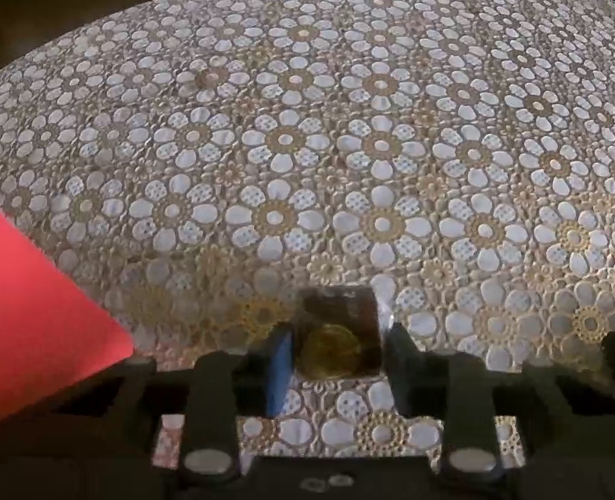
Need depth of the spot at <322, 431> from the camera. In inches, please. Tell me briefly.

It's 6.4 inches away.

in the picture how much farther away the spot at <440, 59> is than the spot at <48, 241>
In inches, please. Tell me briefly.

Roughly 2.2 inches farther from the camera.

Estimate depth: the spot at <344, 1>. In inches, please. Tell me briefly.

That's 11.2 inches.

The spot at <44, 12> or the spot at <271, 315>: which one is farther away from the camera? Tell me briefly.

The farther one is the spot at <44, 12>.

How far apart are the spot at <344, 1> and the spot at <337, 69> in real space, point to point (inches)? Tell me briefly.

approx 3.1 inches

